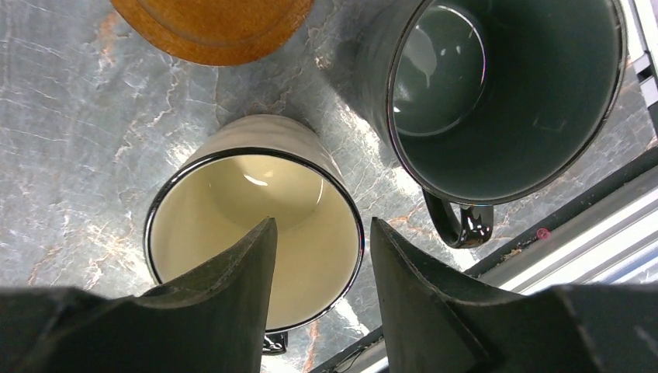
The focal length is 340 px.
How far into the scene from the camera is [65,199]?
206 mm

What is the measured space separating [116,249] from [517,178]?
0.242 m

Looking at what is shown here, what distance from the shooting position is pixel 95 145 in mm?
196

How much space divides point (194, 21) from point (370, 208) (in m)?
0.152

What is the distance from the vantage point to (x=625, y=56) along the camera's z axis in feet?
0.380

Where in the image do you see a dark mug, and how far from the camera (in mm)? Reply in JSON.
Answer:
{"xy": [505, 93], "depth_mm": 178}

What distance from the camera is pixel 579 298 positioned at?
34 mm

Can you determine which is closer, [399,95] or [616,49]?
[616,49]

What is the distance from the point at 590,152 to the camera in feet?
0.763

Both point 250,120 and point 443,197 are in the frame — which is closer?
point 443,197

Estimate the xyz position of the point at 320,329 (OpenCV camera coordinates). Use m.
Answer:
(-0.006, 0.116, 0.271)

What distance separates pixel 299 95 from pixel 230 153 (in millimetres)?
91

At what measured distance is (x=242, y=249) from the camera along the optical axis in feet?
0.356

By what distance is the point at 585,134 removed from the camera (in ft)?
0.426

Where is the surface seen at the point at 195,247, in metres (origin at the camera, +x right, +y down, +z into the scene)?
(-0.066, 0.030, 0.167)

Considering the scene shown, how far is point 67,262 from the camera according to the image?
22.3cm

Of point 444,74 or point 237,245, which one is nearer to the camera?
point 237,245

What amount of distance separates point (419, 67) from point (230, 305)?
0.548 ft

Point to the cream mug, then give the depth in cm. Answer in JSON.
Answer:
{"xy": [232, 210], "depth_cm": 20.6}
